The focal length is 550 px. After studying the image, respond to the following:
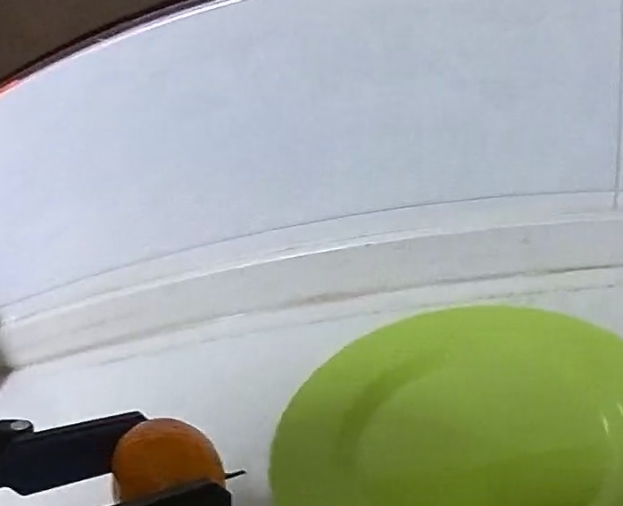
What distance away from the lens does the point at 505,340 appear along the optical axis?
0.319 m

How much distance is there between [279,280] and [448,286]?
0.132m

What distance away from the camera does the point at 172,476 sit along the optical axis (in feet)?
0.494

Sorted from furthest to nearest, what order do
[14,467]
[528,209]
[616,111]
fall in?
[528,209] > [616,111] > [14,467]

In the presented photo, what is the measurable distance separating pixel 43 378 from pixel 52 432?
35.4cm

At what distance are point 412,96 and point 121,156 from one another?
224mm

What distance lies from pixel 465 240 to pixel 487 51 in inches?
5.70

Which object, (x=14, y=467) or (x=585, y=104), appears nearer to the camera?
(x=14, y=467)

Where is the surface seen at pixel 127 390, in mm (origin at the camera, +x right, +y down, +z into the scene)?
(-148, 95, 406)

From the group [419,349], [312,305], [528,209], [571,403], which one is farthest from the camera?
[312,305]

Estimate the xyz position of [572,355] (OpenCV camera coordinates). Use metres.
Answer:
(0.152, 0.057, 0.292)

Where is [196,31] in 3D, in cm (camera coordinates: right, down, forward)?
(-9.1, -16.3, 37.4)

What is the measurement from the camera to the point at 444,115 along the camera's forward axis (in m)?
0.383

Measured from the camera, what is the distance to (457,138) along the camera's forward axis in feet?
1.273

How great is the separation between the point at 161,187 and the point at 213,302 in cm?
10.4

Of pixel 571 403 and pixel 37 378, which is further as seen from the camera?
pixel 37 378

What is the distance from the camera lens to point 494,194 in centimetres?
40.3

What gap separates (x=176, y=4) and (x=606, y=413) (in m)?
0.444

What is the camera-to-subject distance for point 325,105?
38.9 cm

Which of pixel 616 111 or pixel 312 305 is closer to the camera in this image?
pixel 616 111

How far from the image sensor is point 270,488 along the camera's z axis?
251 mm

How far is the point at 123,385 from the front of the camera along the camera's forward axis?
0.413 m

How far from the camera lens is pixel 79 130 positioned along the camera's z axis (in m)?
0.412
